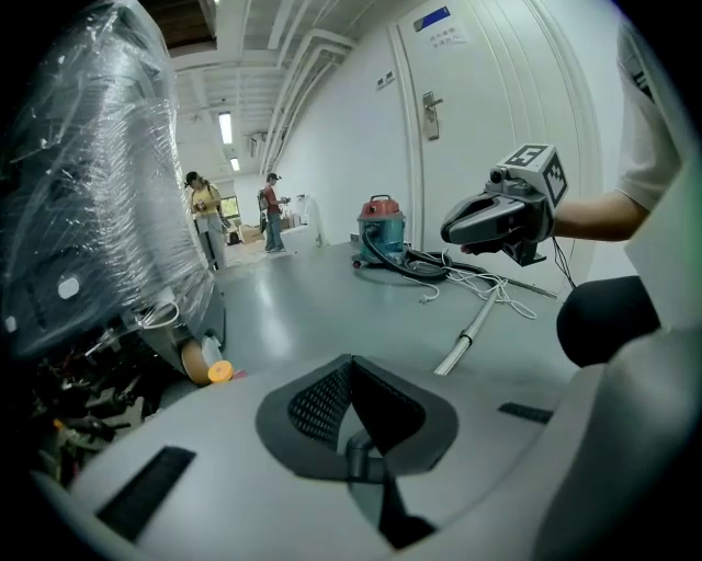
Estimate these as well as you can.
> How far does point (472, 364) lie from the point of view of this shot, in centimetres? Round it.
37
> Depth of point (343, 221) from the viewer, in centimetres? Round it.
207
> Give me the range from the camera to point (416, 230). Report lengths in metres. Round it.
1.17
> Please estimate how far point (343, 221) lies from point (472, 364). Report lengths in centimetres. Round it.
200
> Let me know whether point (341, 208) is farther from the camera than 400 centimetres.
Nope
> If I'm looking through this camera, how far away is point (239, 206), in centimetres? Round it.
489
